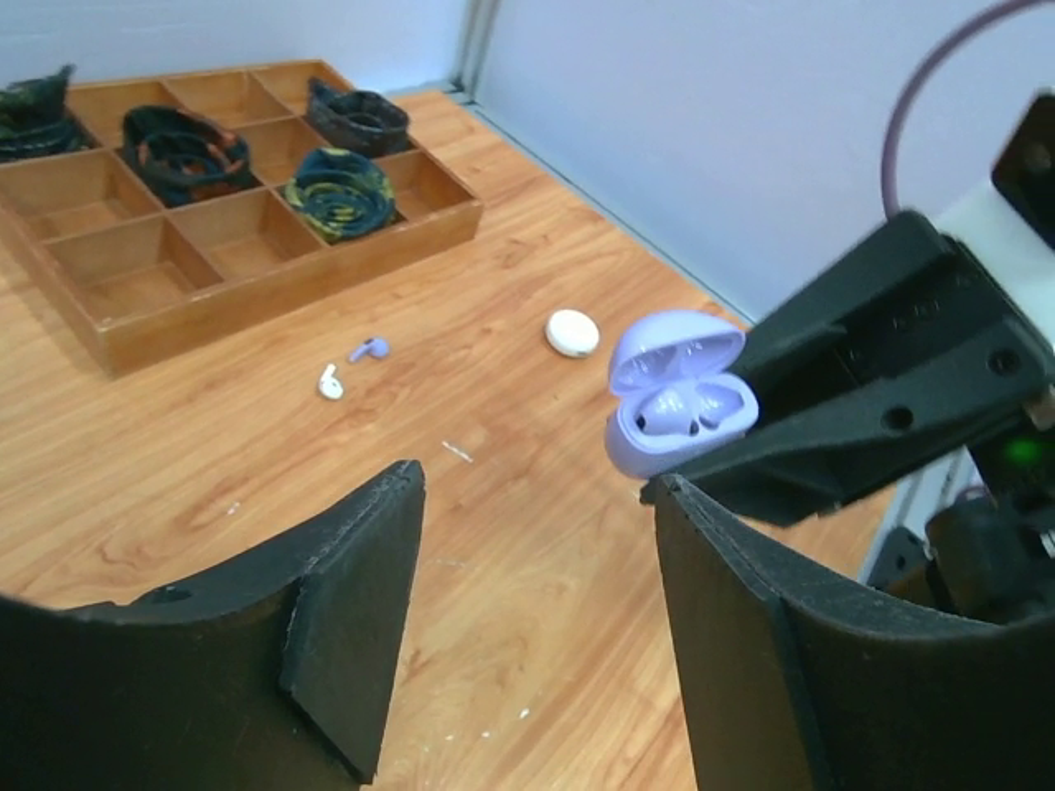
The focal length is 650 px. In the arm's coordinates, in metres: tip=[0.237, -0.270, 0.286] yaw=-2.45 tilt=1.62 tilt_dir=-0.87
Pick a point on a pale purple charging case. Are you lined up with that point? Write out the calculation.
Pale purple charging case: at (676, 350)
Where the gripper would land, going straight down: (387, 764)
Offset right in the image: about 0.040 m
Offset up in the image: about 0.051 m
Image right, in the arm's axes = (cos(yaw), sin(yaw)) = (cos(-2.45), sin(-2.45)) = (-0.770, -0.638)
Image up, in the arm's axes = (-sin(yaw), cos(yaw)) = (0.638, -0.770)
Move = offset right * image right + offset up * image up = 0.040 * (-0.770, -0.638) + 0.051 * (0.638, -0.770) = (0.002, -0.065) m
Target = tip + move = (0.237, -0.270) + (0.002, -0.065) = (0.239, -0.335) m
Distance to move = sqrt(0.002^2 + (-0.065)^2) = 0.065 m
Lined up (within 0.02 m)? 0.065 >= 0.02, so no
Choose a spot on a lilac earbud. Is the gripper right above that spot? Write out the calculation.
Lilac earbud: at (375, 346)
Where the gripper would land, going straight down: (387, 764)
Offset right in the image: about -0.062 m
Offset up in the image: about 0.287 m
Image right, in the arm's axes = (cos(yaw), sin(yaw)) = (cos(-2.45), sin(-2.45)) = (-0.770, -0.638)
Image up, in the arm's axes = (-sin(yaw), cos(yaw)) = (0.638, -0.770)
Move = offset right * image right + offset up * image up = -0.062 * (-0.770, -0.638) + 0.287 * (0.638, -0.770) = (0.231, -0.181) m
Target = tip + move = (0.237, -0.270) + (0.231, -0.181) = (0.468, -0.451) m
Distance to move = sqrt(0.231^2 + (-0.181)^2) = 0.293 m
Lined up (within 0.02 m)? 0.293 >= 0.02, so no
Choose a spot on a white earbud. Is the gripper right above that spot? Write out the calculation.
White earbud: at (332, 388)
Where the gripper would land, going straight down: (387, 764)
Offset right in the image: about -0.084 m
Offset up in the image: about 0.239 m
Image right, in the arm's axes = (cos(yaw), sin(yaw)) = (cos(-2.45), sin(-2.45)) = (-0.770, -0.638)
Image up, in the arm's axes = (-sin(yaw), cos(yaw)) = (0.638, -0.770)
Move = offset right * image right + offset up * image up = -0.084 * (-0.770, -0.638) + 0.239 * (0.638, -0.770) = (0.217, -0.130) m
Target = tip + move = (0.237, -0.270) + (0.217, -0.130) = (0.454, -0.400) m
Distance to move = sqrt(0.217^2 + (-0.130)^2) = 0.253 m
Lined up (within 0.02 m)? 0.253 >= 0.02, so no
